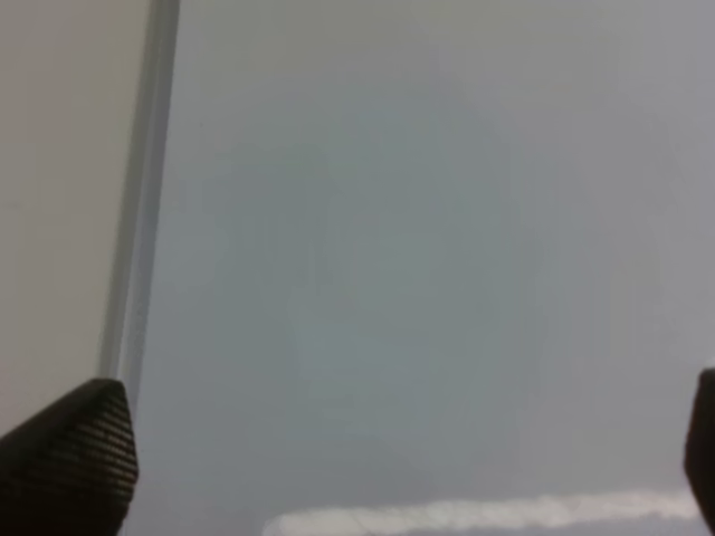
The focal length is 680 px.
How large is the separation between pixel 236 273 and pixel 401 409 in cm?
13.1

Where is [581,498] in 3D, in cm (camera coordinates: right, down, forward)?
(11.7, 12.1, 35.5)

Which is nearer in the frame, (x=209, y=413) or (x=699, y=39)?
(x=209, y=413)

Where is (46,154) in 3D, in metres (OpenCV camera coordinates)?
(-0.196, -0.069, 0.434)

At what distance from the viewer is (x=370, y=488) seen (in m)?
0.35

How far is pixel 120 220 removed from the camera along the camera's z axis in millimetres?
431

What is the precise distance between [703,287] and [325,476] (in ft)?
0.86

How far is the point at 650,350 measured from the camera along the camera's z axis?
16.15 inches

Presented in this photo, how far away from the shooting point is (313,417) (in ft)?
1.22

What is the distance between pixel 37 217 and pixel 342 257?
187 mm

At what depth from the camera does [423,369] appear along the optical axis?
394 mm

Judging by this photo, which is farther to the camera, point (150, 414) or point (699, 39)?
point (699, 39)

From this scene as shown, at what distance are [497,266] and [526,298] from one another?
0.03 m

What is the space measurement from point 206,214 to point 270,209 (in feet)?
0.14

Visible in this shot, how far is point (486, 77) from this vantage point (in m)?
0.48

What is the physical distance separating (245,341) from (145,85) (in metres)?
0.21

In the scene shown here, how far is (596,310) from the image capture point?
42.1 centimetres

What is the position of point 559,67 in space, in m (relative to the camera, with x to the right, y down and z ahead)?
(0.144, -0.139, 0.485)

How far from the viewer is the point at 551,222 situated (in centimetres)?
44.3

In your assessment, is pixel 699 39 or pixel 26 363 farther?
pixel 699 39

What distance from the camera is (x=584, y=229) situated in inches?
17.40
